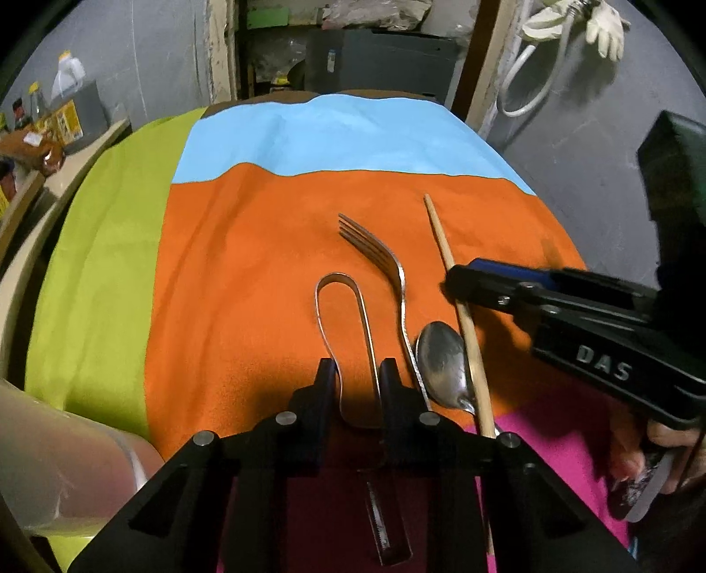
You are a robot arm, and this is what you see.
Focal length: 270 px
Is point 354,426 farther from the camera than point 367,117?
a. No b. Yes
a
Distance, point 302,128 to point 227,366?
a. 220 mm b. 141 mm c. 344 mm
a
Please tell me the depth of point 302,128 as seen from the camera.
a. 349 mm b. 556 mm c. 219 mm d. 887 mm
c
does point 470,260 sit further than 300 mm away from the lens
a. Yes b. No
b
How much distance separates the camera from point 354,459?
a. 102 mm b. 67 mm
a
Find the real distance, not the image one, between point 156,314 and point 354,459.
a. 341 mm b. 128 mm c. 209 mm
b
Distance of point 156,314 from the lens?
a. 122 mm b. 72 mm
a
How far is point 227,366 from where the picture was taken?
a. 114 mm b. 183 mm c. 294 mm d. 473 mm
a
